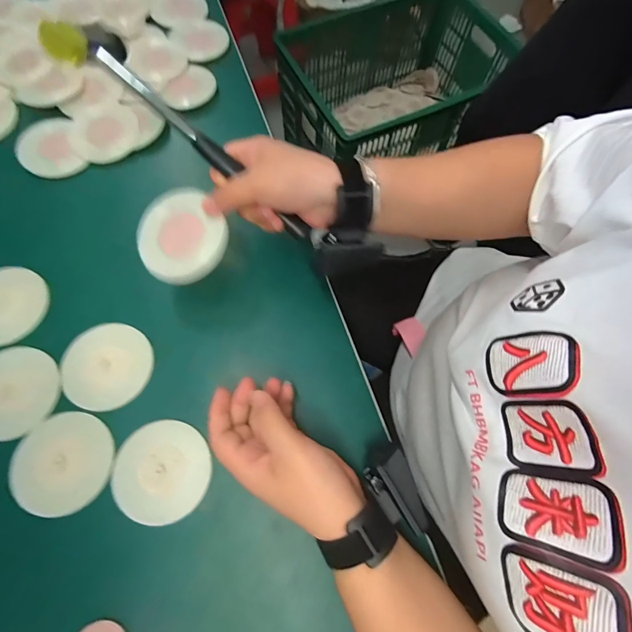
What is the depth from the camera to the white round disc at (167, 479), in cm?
30.8
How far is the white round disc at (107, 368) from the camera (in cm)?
33.6
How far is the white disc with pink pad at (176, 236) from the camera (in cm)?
31.1
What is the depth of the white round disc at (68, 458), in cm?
30.4
